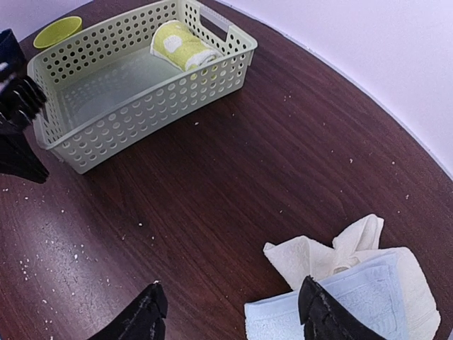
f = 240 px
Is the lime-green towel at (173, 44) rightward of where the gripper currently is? no
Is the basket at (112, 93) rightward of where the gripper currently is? no
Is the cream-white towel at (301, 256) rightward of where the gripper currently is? yes
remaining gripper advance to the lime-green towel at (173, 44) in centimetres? 31.0
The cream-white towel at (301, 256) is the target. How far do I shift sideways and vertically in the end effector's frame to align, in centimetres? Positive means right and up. [7.4, -9.5]
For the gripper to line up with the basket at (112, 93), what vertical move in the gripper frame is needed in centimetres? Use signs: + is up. 6.0
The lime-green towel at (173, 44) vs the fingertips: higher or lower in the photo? higher
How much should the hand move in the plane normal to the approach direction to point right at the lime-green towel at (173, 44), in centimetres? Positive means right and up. [-8.8, 13.0]
